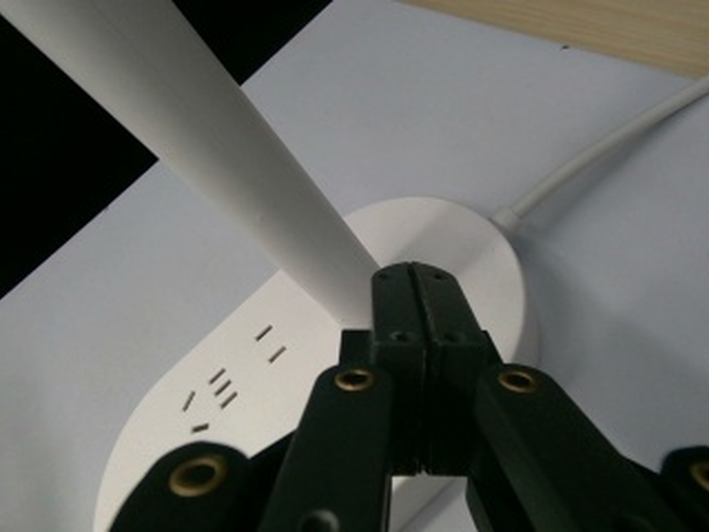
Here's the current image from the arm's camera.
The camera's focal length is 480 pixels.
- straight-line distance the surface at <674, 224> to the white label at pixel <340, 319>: white label not found
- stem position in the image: <191, 123>
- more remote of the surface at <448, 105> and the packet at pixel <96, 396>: not found
